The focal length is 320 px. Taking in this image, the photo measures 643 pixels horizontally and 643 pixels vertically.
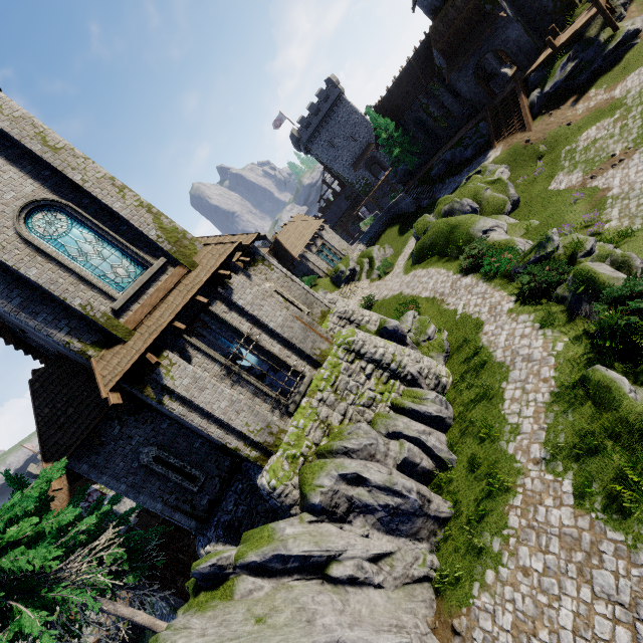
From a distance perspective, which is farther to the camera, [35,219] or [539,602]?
[35,219]

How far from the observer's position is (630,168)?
16.5 meters

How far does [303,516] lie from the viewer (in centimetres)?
1024

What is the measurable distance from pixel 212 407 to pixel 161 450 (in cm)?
368

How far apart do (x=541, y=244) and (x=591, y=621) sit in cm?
1320

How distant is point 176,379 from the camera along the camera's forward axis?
10766 mm

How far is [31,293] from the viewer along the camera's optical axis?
9.98 metres

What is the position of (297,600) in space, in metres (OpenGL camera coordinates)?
(-0.64, -7.55, -8.71)

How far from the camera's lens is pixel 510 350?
12570mm

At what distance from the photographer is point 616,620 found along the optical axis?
6441 mm

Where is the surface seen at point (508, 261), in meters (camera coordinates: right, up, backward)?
(9.44, 3.01, -16.20)

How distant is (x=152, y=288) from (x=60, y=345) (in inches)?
125

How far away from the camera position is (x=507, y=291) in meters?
15.1

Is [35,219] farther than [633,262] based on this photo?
No

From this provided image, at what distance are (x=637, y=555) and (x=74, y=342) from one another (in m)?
15.3

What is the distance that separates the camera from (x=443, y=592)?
9203mm

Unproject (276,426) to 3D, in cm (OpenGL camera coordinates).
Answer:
(-164, -386, -1181)

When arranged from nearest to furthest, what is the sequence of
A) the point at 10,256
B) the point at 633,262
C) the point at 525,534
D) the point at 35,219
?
the point at 525,534
the point at 10,256
the point at 35,219
the point at 633,262

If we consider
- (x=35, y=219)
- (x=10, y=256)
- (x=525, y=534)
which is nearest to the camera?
(x=525, y=534)

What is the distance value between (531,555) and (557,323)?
25.3 ft

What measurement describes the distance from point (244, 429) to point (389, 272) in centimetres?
2203

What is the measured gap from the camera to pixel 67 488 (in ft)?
90.3

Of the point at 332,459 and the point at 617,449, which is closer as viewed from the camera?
the point at 617,449
